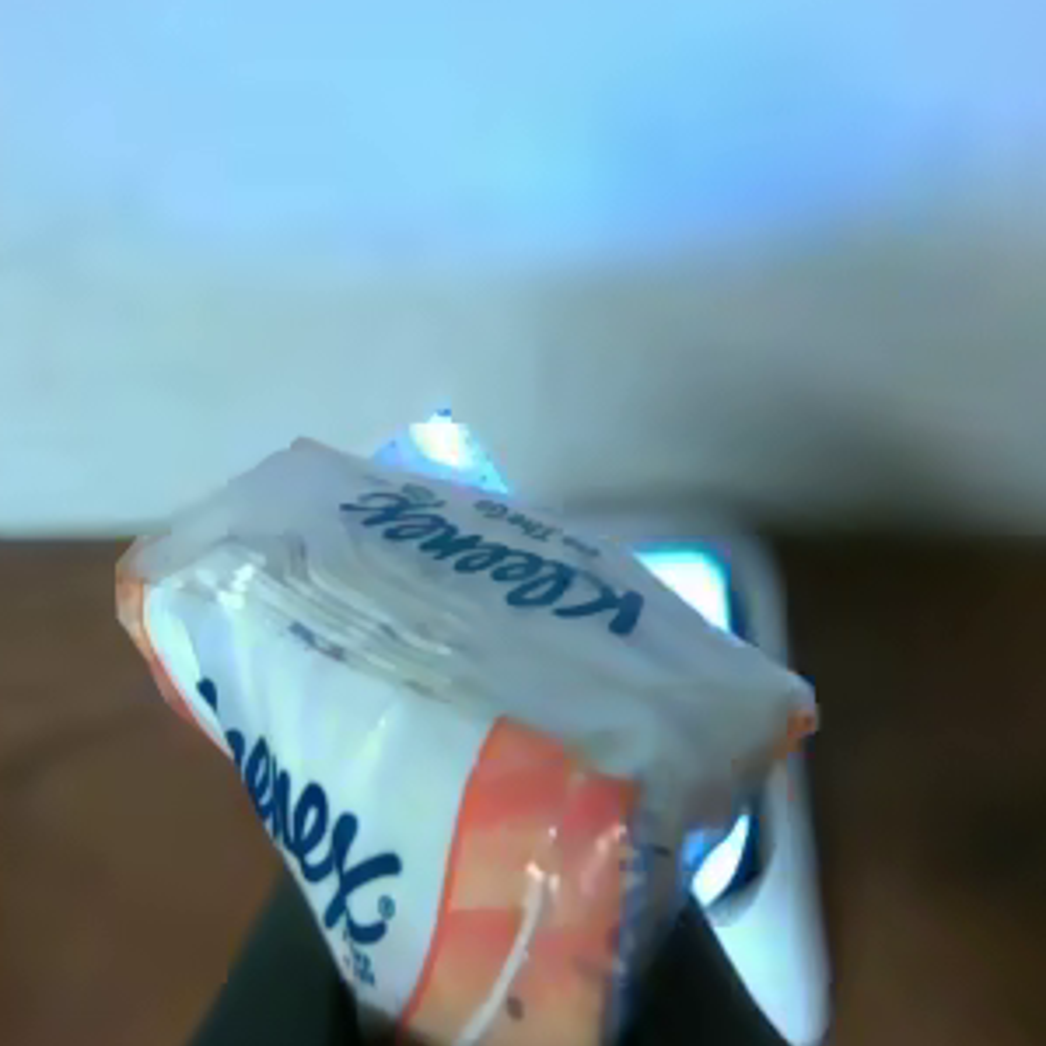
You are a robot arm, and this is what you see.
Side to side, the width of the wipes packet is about 3.4 centimeters.
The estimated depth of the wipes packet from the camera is 7.0 centimeters.
